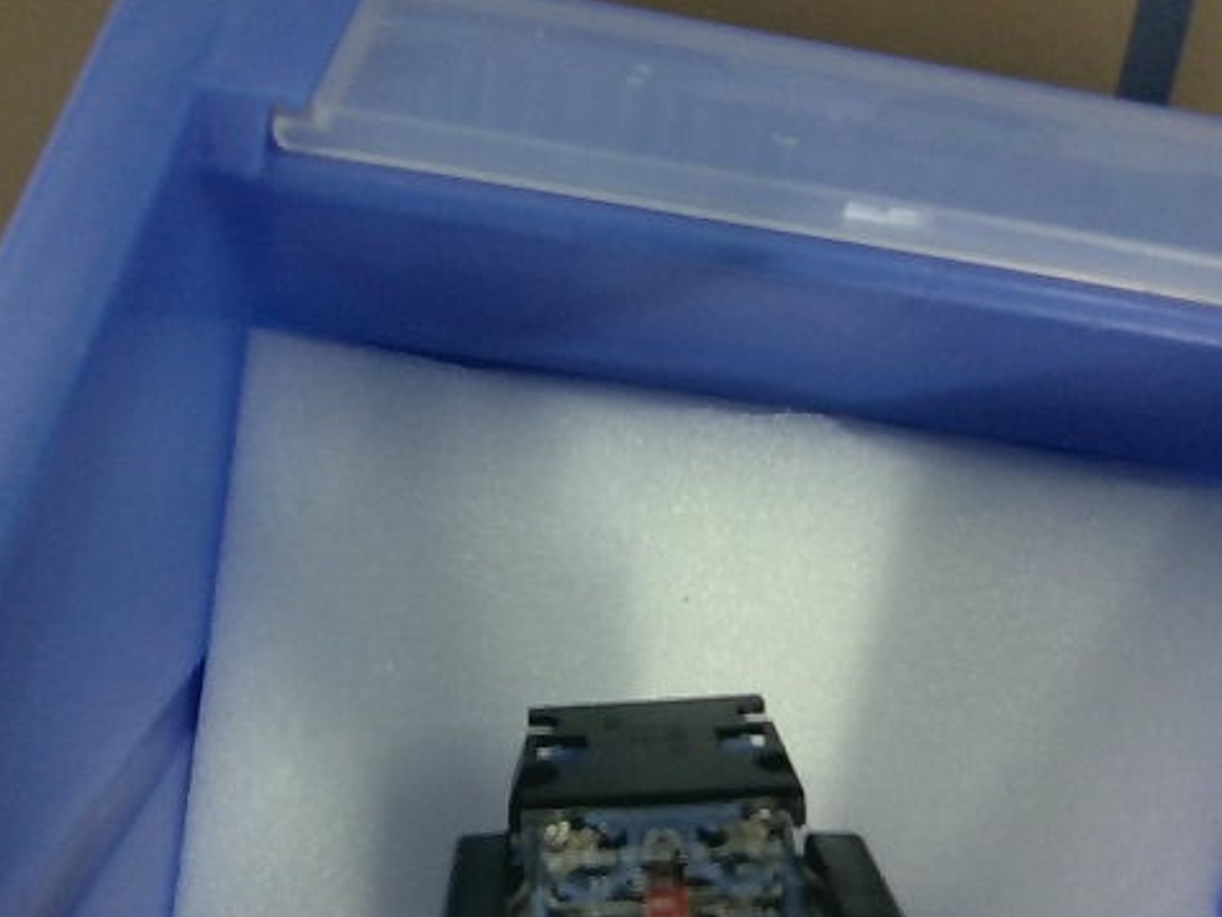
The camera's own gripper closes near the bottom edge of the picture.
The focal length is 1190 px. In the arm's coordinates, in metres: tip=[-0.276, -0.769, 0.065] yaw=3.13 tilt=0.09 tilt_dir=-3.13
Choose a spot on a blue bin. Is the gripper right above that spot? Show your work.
Blue bin: at (327, 142)
Spot straight below the gripper: (658, 908)
Gap right in the image ≈ -0.038 m
Gap up in the image ≈ 0.099 m
Image right, in the arm's axes = (cos(yaw), sin(yaw)) = (cos(3.13), sin(3.13)) = (-1.000, 0.012)
Image up, in the arm's axes = (-sin(yaw), cos(yaw)) = (-0.012, -1.000)
Move = gap right × image right + gap up × image up = -0.038 × (-1.000, 0.012) + 0.099 × (-0.012, -1.000) = (0.037, -0.099) m
Goal = tip + move = (-0.276, -0.769) + (0.037, -0.099) = (-0.239, -0.868) m
Length of the move = √(0.037² + (-0.099)²) = 0.106 m
Lined up (within 0.02 m)? 0.106 ≥ 0.02, so no
